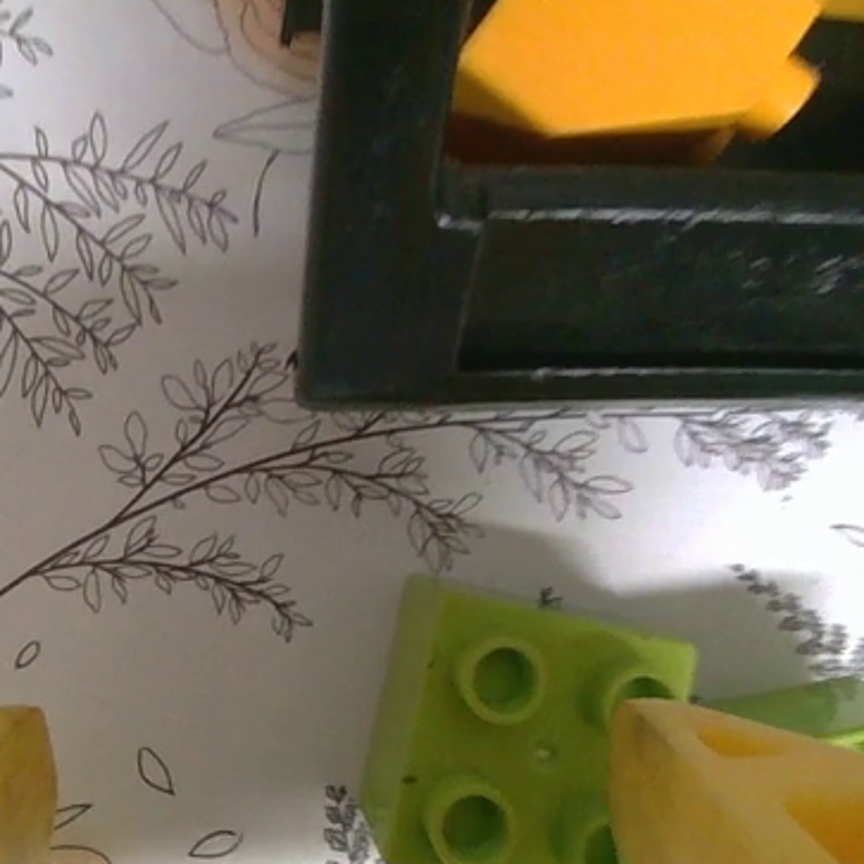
From the camera's view, to reach the green brick at (486, 774), which way must the orange-yellow lego at (646, 17) travel horizontally? Answer: Left.
Up or down in the image: which way must the green brick at (486, 774) move to reach the orange-yellow lego at (646, 17)? Answer: Up.
